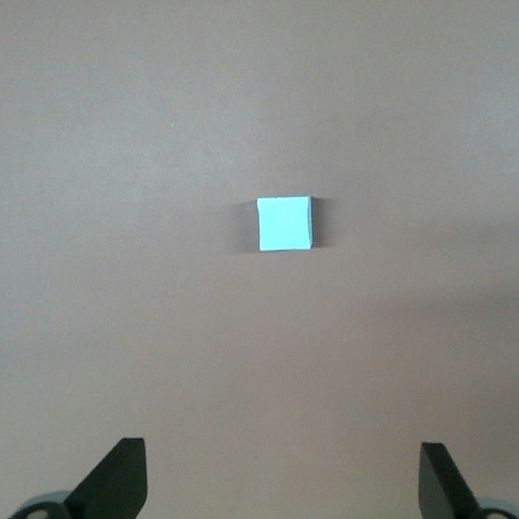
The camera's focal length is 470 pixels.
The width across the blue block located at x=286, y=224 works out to 2.5 inches.
